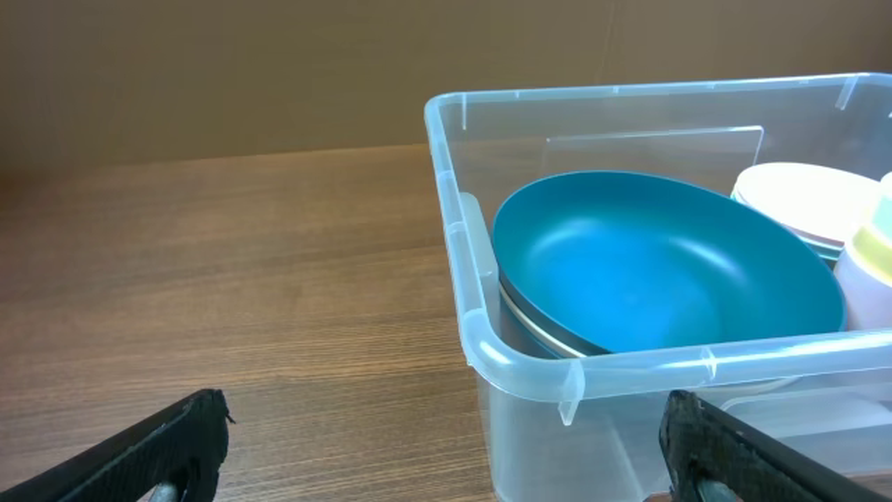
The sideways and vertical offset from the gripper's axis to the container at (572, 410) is 40 millimeters to the right and 35 millimeters down.
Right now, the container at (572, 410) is 64 millimeters from the gripper tips.
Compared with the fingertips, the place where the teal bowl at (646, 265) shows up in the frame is higher.
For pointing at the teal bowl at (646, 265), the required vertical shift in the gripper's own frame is down.
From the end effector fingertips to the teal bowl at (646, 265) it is 290 millimeters.
